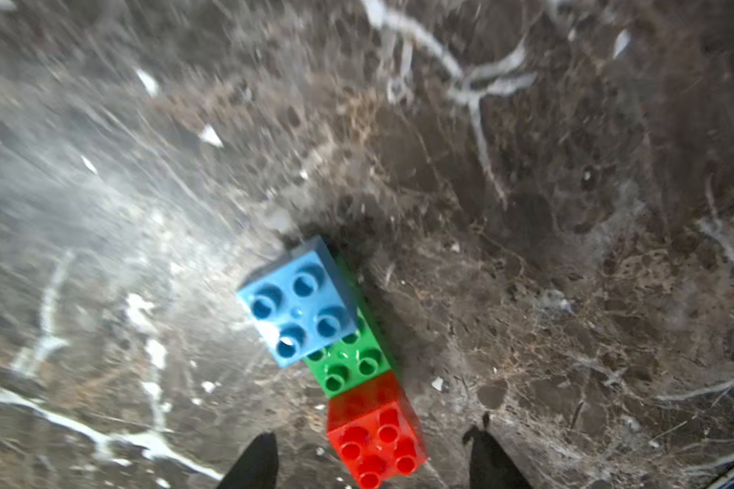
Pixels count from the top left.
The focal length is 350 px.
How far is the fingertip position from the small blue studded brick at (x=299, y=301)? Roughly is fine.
49 mm.

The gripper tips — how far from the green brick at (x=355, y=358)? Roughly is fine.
56 mm.

